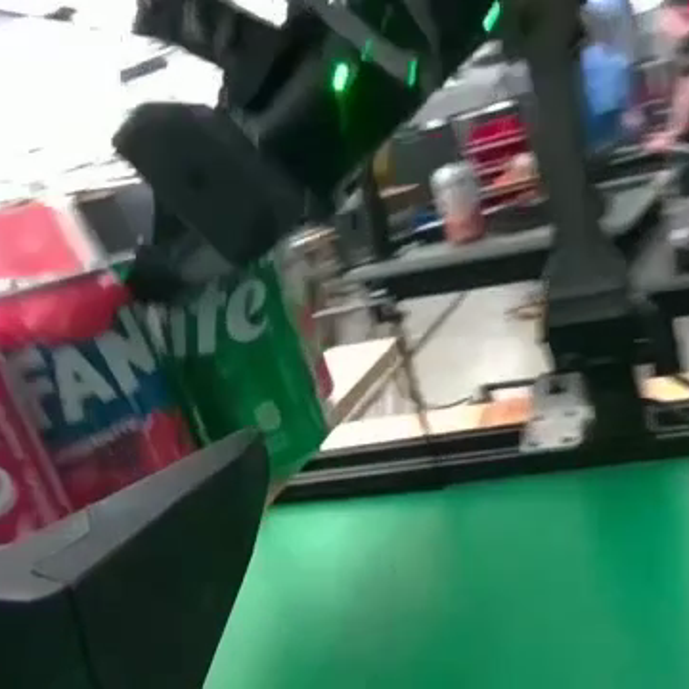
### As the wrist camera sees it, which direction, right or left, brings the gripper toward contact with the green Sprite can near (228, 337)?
left

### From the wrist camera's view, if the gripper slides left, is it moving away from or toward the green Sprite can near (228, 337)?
toward

